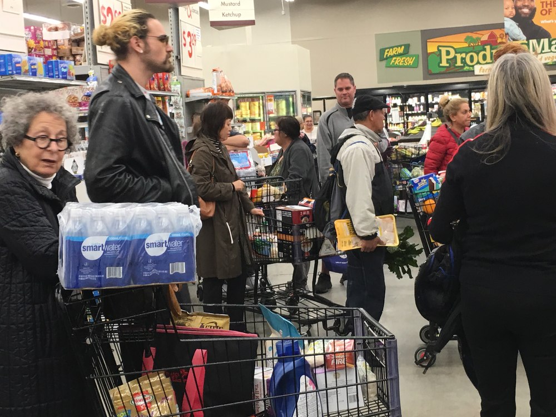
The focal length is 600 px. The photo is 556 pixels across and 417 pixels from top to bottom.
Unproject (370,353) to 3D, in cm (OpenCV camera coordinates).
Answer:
(31, 50, 205)

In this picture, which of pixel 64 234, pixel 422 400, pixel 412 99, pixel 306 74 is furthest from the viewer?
pixel 412 99

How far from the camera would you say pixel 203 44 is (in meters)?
18.5

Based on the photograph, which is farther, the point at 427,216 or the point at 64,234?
the point at 427,216

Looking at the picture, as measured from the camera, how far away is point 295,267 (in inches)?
194

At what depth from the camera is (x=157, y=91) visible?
663 centimetres

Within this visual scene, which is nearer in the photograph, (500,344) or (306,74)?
(500,344)

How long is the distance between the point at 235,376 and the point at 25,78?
321 centimetres

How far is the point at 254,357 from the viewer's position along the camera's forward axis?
190cm

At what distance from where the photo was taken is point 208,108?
166 inches

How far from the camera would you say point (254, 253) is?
15.2 feet

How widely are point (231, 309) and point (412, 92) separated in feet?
44.8

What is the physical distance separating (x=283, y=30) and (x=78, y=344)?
17.4 meters

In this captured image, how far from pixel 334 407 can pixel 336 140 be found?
4.01 meters

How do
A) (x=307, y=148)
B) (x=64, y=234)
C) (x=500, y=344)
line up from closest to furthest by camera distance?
(x=64, y=234)
(x=500, y=344)
(x=307, y=148)

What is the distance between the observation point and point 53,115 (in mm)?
2035

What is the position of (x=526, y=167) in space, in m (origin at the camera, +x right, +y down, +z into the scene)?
(0.84, -0.14, 2.03)

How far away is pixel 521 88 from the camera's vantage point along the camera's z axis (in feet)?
6.97

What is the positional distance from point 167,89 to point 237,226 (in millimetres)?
3259

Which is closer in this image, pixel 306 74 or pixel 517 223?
pixel 517 223

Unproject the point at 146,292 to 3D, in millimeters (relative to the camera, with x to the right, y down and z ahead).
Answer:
(-392, 251, 1789)

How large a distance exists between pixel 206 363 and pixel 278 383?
0.82 feet

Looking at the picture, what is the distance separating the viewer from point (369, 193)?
11.6 feet
